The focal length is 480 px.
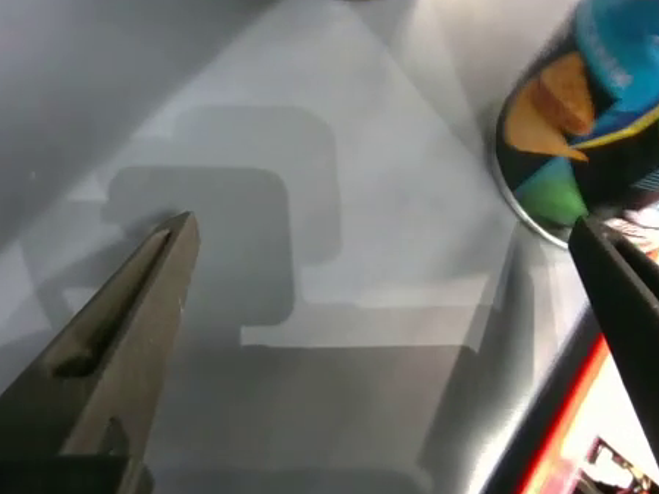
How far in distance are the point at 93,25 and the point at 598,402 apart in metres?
0.199

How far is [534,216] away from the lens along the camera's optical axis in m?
0.147

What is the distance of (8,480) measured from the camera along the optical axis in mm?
63

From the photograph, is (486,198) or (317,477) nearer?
(317,477)

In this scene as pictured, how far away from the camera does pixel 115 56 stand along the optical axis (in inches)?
6.30

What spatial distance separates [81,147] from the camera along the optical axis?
0.490ft

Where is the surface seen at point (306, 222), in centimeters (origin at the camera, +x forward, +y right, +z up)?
(14.5, -0.7, 0.7)

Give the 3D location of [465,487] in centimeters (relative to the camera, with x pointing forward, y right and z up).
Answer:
(12.2, 3.6, -6.3)

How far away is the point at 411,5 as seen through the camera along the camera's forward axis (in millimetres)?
173

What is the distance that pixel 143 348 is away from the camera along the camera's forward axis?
9.5 centimetres

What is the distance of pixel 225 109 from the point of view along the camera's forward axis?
156 mm

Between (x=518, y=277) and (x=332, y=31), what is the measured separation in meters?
0.105

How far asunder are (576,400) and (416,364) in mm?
48

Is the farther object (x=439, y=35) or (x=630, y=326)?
(x=439, y=35)

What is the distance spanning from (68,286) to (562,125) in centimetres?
14.0

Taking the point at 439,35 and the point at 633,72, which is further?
the point at 439,35

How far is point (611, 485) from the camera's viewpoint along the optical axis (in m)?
0.128

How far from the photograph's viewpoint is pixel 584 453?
0.426ft

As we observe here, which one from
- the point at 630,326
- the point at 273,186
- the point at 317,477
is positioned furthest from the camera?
the point at 273,186

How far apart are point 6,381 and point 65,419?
2.87 inches

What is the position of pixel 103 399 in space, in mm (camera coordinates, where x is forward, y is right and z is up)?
(78, -36, -25)

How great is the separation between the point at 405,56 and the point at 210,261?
9.6cm

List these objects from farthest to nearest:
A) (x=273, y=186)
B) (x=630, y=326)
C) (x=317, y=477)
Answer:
(x=273, y=186)
(x=317, y=477)
(x=630, y=326)
